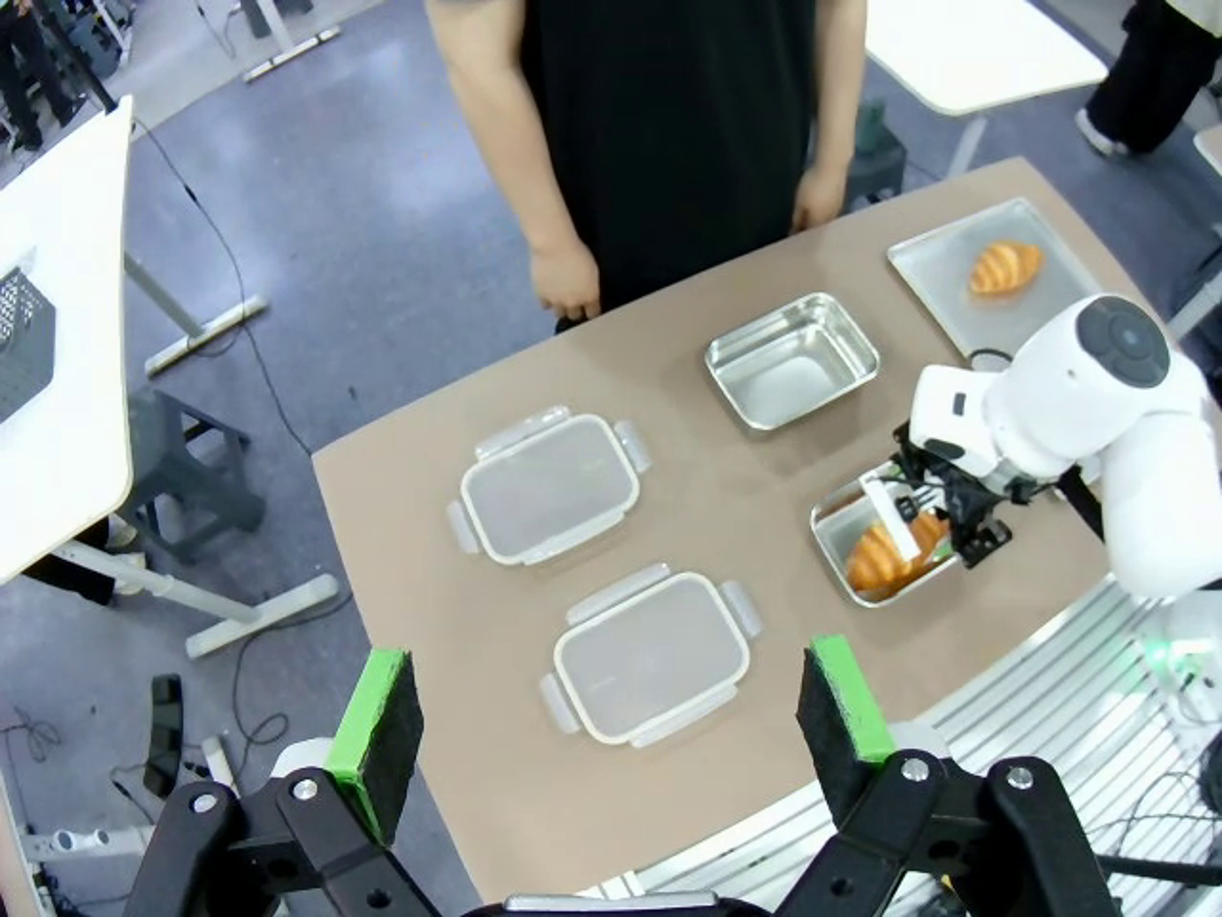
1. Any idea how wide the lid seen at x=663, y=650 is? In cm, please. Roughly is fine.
19
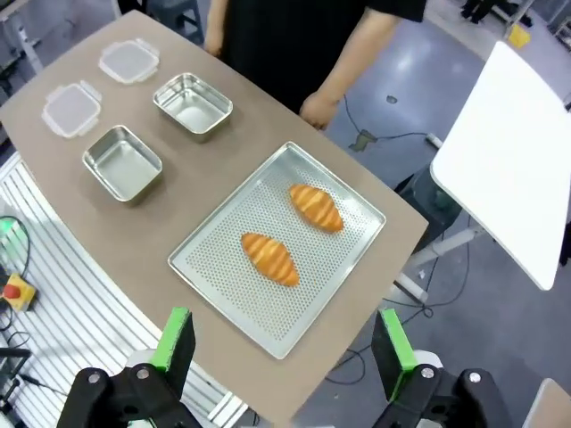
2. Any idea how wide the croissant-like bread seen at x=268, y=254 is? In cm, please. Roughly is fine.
7
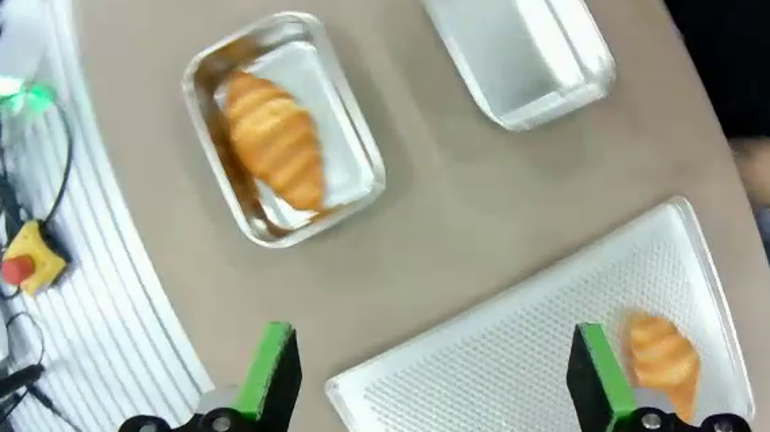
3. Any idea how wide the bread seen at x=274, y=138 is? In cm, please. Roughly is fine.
7
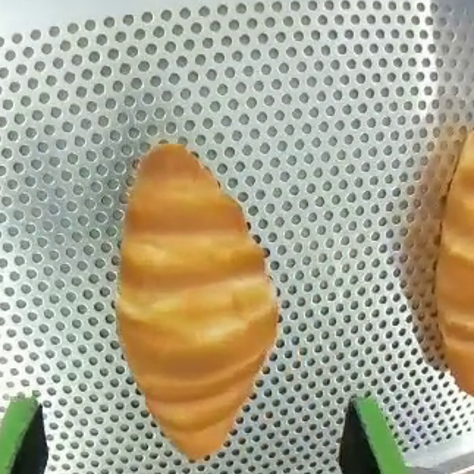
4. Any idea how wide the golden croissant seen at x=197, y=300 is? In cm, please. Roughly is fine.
6
